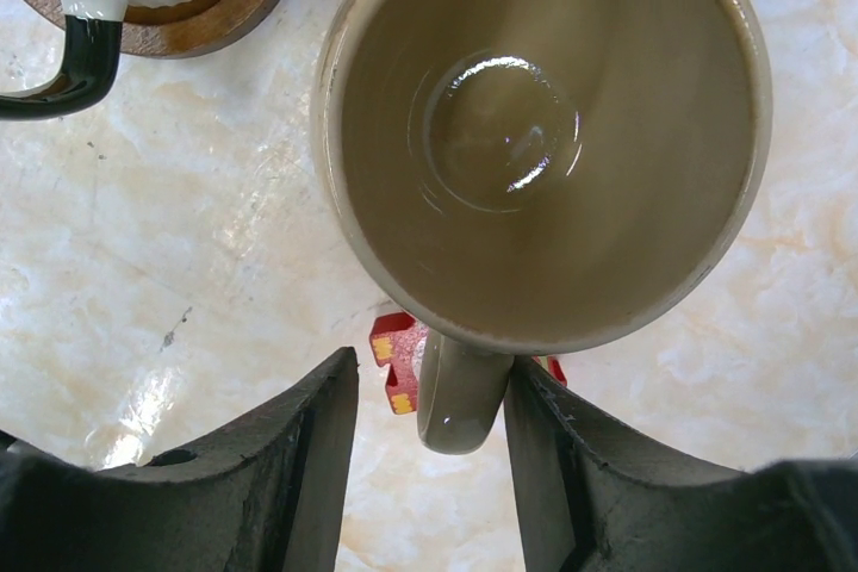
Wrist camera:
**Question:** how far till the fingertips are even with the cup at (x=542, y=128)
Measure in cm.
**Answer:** Approx. 6.8 cm.

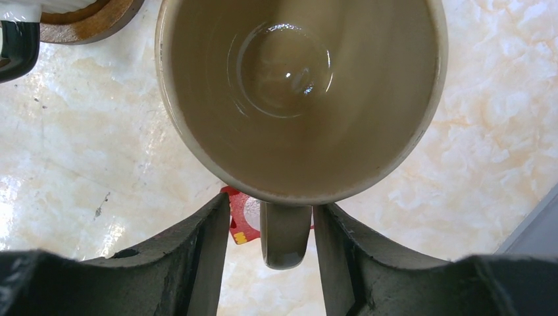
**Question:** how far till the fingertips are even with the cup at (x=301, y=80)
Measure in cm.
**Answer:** Approx. 5.5 cm.

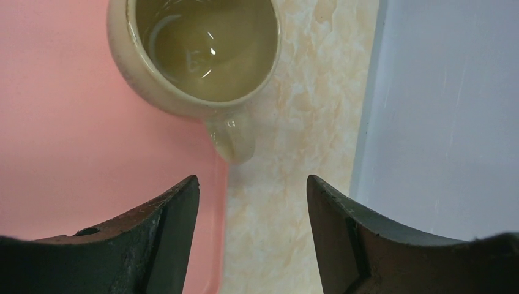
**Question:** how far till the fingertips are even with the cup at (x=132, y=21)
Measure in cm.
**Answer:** Approx. 4.2 cm.

